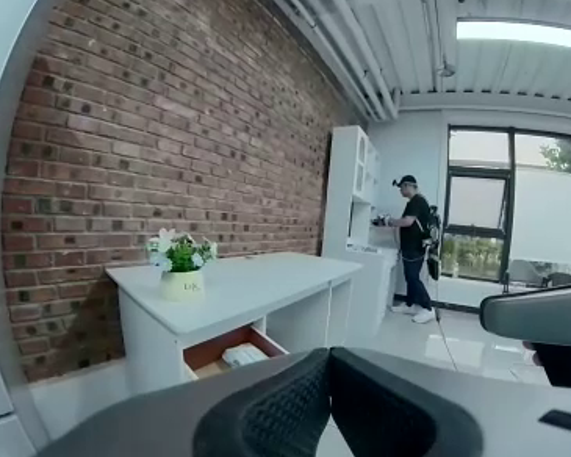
[request] Nearer to camera: the spot at <441, 310>, or the spot at <136, 102>?
A. the spot at <136, 102>
B. the spot at <441, 310>
[reply] A. the spot at <136, 102>
[request] Nearer to camera: the spot at <324, 268>, or the spot at <197, 100>?
A. the spot at <197, 100>
B. the spot at <324, 268>
[reply] A. the spot at <197, 100>
[request] Nearer to camera: the spot at <502, 182>, or the spot at <360, 304>?
A. the spot at <502, 182>
B. the spot at <360, 304>
[reply] B. the spot at <360, 304>
[request] How far does the camera sit from the spot at <279, 279>?
A. 0.97 meters
B. 0.63 meters
[reply] A. 0.97 meters
[request] The spot at <324, 268> to the spot at <502, 182>, how far?
A. 3.08 meters
B. 1.47 meters
[reply] A. 3.08 meters
